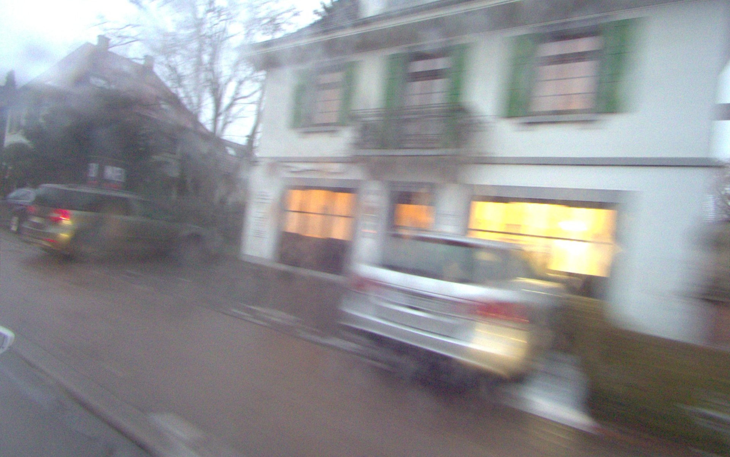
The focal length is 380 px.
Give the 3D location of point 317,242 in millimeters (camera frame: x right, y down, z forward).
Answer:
(-1391, 91, 10557)

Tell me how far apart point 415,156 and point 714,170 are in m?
5.17

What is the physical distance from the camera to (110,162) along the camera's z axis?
49.3ft

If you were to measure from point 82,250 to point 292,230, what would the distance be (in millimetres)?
4976

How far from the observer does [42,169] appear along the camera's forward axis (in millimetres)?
15899

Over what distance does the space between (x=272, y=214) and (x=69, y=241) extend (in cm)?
498

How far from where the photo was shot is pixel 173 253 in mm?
10068

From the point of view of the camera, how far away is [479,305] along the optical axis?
10.9 ft

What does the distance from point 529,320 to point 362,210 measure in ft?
21.7

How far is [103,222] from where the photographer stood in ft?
27.7

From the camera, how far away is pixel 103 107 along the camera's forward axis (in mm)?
16210

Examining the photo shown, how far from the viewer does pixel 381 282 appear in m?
3.96

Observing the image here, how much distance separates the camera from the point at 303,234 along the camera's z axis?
10.8 m

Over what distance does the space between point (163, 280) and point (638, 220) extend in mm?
9037

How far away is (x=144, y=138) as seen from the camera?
18.0 meters

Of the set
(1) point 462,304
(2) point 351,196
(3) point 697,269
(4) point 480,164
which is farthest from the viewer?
(2) point 351,196

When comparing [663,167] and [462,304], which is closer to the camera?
[462,304]

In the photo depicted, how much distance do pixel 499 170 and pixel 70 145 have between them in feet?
55.9

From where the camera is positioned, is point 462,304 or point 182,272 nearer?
point 462,304

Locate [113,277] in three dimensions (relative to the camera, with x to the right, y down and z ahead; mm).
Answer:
(-4878, 706, 7220)

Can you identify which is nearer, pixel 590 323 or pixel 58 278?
pixel 590 323

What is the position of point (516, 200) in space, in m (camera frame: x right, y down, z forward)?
(3.12, -0.76, 7.81)

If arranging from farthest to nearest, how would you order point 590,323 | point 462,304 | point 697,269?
point 697,269 > point 590,323 > point 462,304
